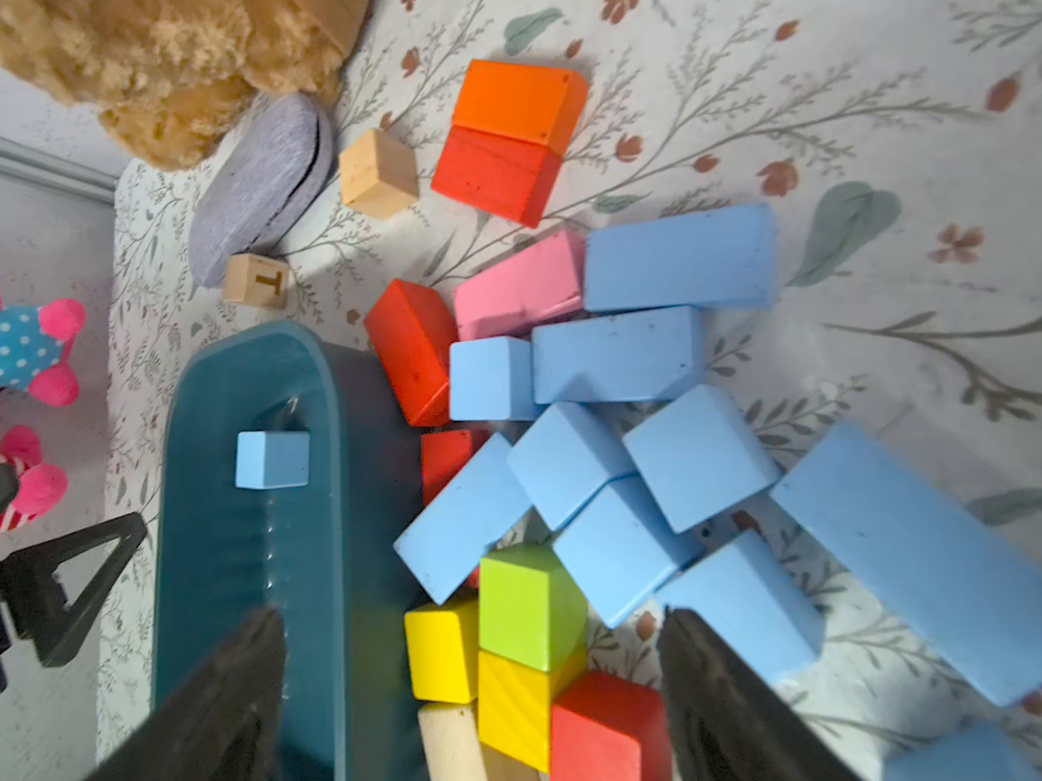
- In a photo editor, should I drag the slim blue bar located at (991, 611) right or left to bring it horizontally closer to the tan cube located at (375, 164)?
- left
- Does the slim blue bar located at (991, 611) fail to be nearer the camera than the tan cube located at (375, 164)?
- no
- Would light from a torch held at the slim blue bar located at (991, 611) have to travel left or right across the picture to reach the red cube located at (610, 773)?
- left
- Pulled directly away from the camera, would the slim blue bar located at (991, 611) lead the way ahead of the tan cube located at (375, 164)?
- no
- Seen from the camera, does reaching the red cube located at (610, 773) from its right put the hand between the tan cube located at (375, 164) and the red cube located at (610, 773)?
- no
